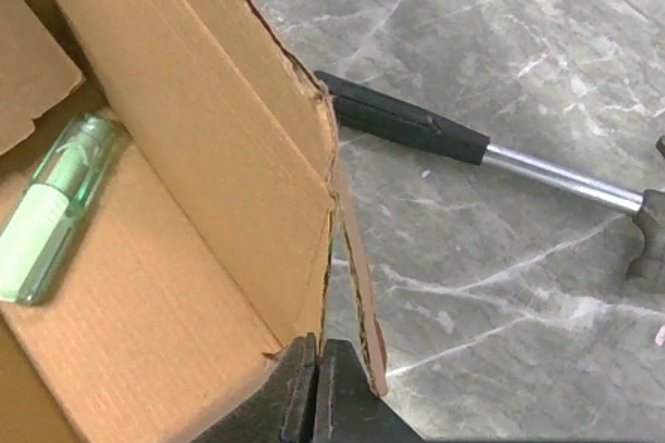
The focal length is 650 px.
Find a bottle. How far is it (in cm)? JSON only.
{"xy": [20, 263], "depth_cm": 25.7}
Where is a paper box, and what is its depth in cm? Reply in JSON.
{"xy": [99, 373], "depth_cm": 26.1}
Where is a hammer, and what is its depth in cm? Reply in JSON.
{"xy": [372, 112], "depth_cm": 26.7}
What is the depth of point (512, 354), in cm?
25.6
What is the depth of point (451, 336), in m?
0.259
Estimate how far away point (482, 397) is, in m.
0.254
